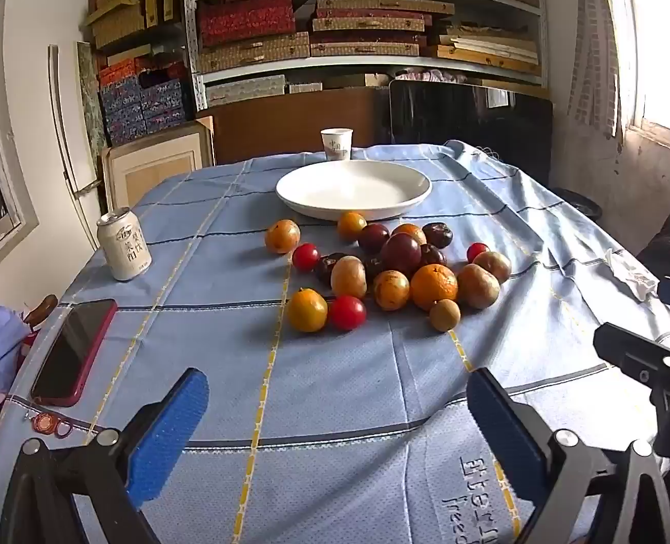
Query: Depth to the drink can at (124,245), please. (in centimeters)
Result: 35.2
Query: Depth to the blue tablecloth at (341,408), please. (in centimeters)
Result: 20.6
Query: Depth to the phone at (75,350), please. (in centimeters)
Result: 25.5
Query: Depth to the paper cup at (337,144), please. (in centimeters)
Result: 67.5
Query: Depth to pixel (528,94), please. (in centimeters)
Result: 131.4
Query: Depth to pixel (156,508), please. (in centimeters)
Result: 13.5
